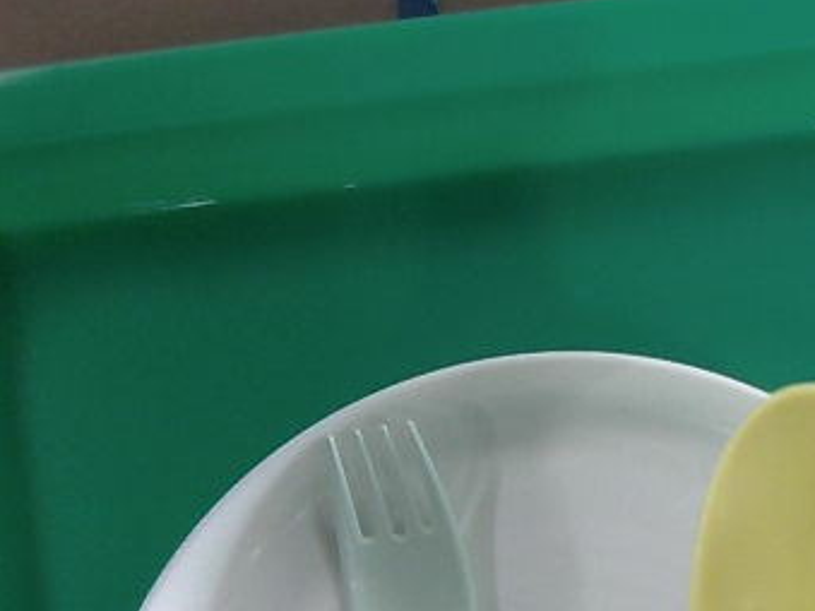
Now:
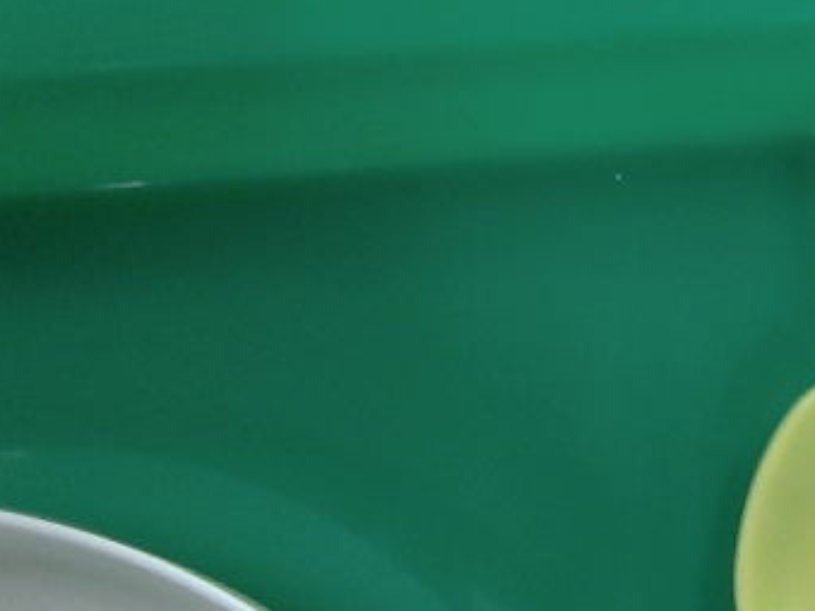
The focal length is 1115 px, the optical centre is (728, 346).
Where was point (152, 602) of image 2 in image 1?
[712, 424]
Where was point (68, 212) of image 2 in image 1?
[616, 168]
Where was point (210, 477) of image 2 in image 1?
[718, 348]
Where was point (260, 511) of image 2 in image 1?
[753, 370]
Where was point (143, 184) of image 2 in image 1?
[669, 145]
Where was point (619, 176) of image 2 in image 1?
out of view
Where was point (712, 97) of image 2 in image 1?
out of view
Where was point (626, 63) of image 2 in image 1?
out of view
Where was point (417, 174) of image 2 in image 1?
out of view
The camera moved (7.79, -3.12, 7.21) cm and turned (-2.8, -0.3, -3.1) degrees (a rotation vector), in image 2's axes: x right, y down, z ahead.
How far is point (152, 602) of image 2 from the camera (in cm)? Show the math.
Same point in image 1: (712, 424)
Lens distortion: small
Corrected for the turn = (712, 424) rotated by (2.8, 0.3, 3.1) degrees = (715, 369)
Disparity in x = 715 − 152 = 563 px
Pixels from centre = 715 − 728 = -13 px
Depth = (focal length × move right − pixels from centre × move ahead) / disparity = (1115 × 7.79 − (-13) × 7.21) / 563 = (8685.85 − (-93.73)) / 563 = 8779.58 / 563 = 15.6 cm
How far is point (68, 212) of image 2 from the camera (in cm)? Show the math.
Same point in image 1: (616, 168)
Lens distortion: small
Corrected for the turn = (616, 168) rotated by (2.8, 0.3, 3.1) degrees = (632, 106)
Disparity in x = 632 − 68 = 564 px
Pixels from centre = 632 − 728 = -96 px
Depth = (focal length × move right − pixels from centre × move ahead) / disparity = (1115 × 7.79 − (-96) × 7.21) / 564 = (8685.85 − (-692.16)) / 564 = 9378.01 / 564 = 16.6 cm
